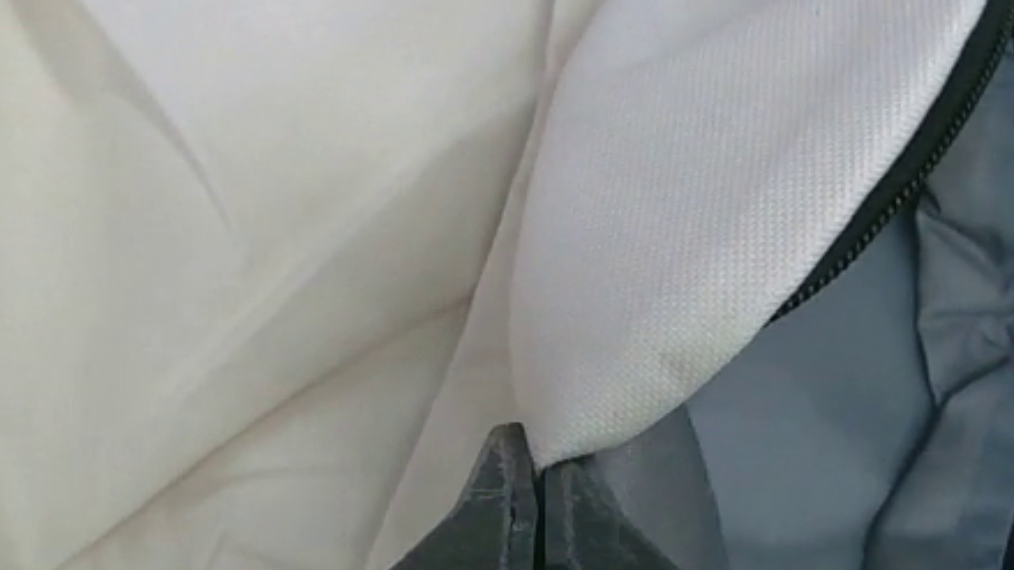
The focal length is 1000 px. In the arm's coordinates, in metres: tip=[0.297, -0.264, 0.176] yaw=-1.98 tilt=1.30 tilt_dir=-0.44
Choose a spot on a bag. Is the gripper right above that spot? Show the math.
Bag: pixel (303, 123)
Spot straight below the gripper: (539, 451)
Offset right in the image ≈ -0.056 m
Offset up in the image ≈ 0.129 m
Image right, in the arm's axes = (cos(yaw), sin(yaw)) = (cos(-1.98), sin(-1.98)) = (-0.398, -0.917)
Image up, in the arm's axes = (-sin(yaw), cos(yaw)) = (0.917, -0.398)
Move = offset right × image right + offset up × image up = -0.056 × (-0.398, -0.917) + 0.129 × (0.917, -0.398) = (0.141, 0.000) m
Target = tip + move = (0.297, -0.264) + (0.141, 0.000) = (0.438, -0.264) m
Length of the move = √(0.141² + 0.000²) = 0.141 m
Lined up (within 0.02 m)? 0.141 ≥ 0.02, so no
